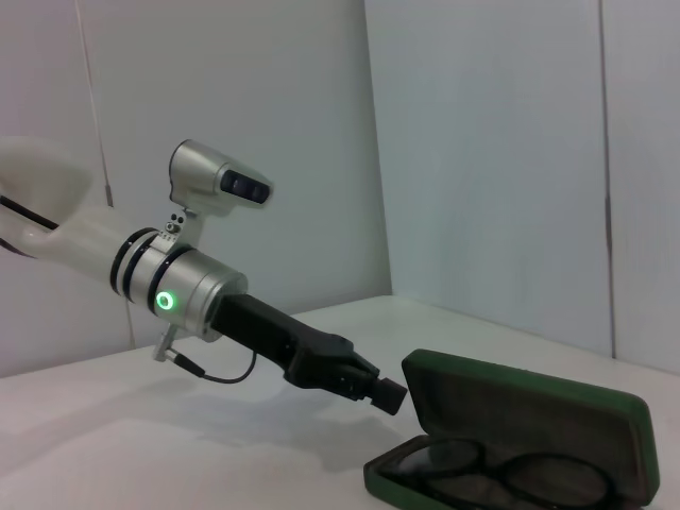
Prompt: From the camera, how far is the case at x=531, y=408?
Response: 37.6 cm

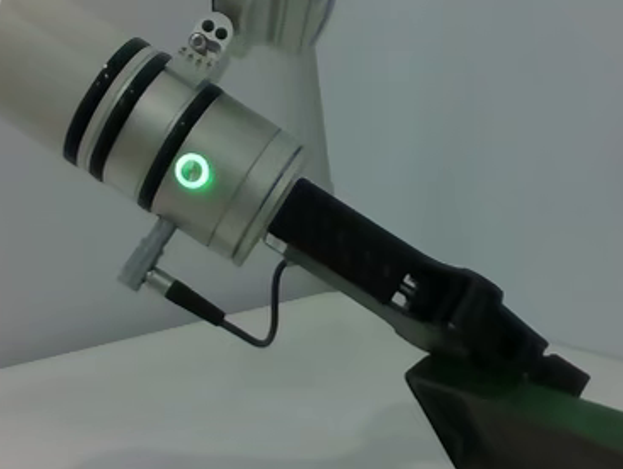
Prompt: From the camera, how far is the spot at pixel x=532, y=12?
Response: 70.0 cm

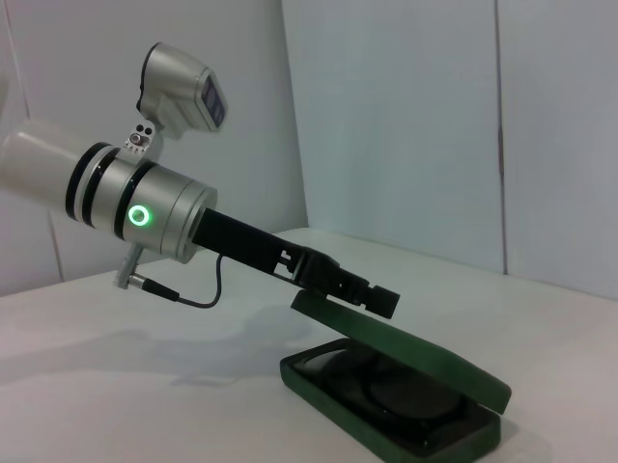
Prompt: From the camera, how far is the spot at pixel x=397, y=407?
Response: 37.0 cm

